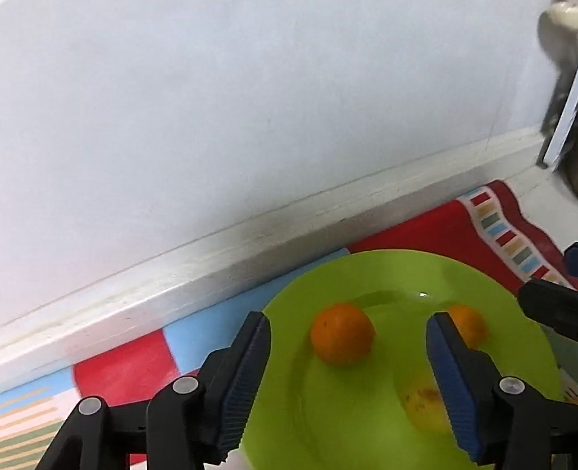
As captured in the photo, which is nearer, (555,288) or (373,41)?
(555,288)

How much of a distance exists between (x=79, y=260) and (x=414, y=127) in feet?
0.870

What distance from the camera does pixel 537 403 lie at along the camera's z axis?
0.058 m

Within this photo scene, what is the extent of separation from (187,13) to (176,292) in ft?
0.570

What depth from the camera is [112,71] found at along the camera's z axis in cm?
13.8

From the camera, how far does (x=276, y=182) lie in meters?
0.232

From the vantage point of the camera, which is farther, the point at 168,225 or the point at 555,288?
the point at 168,225

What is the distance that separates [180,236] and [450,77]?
9.35 inches

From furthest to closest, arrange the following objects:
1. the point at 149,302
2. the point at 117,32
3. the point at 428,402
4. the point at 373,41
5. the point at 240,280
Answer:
the point at 240,280 > the point at 149,302 > the point at 373,41 > the point at 428,402 > the point at 117,32

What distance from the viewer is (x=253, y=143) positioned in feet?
0.669

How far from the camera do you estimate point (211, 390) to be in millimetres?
82

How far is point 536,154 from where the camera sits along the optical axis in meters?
0.360

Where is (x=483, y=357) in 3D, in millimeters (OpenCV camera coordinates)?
(54, 35, 82)

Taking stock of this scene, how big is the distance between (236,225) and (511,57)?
0.294 m

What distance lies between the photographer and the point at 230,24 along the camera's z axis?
0.488ft

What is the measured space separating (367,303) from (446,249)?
0.094 m

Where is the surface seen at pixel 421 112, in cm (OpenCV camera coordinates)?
(10.2, -9.9, 24.8)

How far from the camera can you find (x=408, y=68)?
213mm

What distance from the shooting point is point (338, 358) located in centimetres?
20.2

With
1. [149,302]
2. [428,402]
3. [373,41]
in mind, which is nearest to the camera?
[428,402]

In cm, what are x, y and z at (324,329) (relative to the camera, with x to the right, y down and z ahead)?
(2.1, 5.8, 20.5)

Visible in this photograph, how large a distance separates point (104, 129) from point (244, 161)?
0.089m

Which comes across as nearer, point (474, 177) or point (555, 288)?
point (555, 288)
